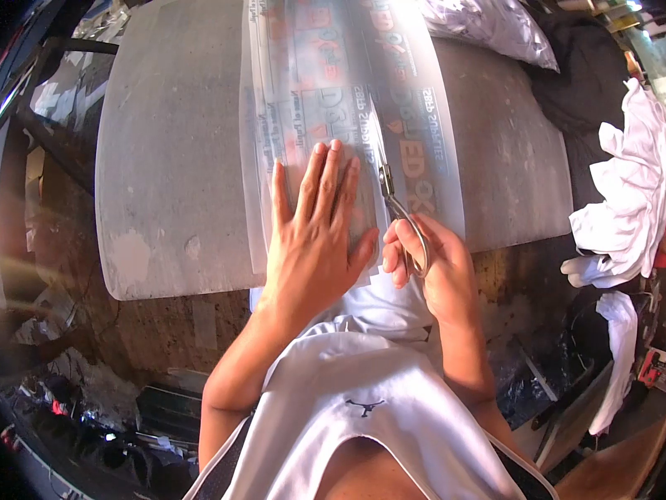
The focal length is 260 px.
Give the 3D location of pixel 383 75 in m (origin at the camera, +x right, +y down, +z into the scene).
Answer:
(0.065, -0.233, 0.283)

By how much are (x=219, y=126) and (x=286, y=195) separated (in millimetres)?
127

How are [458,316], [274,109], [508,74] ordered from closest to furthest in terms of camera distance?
1. [458,316]
2. [274,109]
3. [508,74]

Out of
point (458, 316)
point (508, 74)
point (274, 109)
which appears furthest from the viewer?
point (508, 74)

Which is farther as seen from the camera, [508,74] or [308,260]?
[508,74]

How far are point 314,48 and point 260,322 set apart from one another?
1.154ft

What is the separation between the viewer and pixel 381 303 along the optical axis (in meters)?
0.49

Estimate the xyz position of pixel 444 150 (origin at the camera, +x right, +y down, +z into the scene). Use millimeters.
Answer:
(147, -131, 300)

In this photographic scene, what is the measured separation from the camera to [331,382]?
35.7 cm

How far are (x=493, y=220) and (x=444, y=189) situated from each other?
0.329ft

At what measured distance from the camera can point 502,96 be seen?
31.1cm

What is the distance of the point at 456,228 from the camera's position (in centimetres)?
31.0

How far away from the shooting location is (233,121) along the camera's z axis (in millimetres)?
270

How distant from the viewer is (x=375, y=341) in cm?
43.1

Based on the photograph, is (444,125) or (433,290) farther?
(444,125)

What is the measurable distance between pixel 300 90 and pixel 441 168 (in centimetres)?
20.8

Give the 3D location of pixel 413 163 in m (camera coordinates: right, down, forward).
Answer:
(0.102, -0.111, 0.305)

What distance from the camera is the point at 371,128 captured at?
28.2 centimetres

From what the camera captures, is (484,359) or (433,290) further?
(484,359)

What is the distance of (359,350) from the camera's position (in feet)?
1.41

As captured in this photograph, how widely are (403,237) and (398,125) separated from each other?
0.15 metres

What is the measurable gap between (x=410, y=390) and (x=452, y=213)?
0.26 meters

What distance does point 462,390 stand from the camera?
1.048 ft
